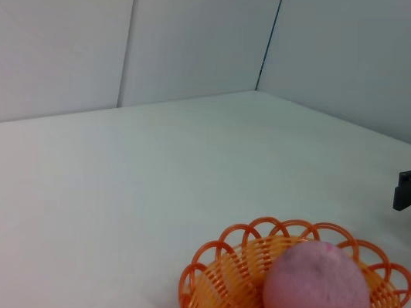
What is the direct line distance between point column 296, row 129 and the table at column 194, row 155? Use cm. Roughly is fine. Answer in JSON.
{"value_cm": 25}

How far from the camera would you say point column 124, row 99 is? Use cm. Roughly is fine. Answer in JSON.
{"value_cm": 64}

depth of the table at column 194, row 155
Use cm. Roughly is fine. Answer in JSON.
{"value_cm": 53}

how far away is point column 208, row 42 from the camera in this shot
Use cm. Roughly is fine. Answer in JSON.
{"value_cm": 73}

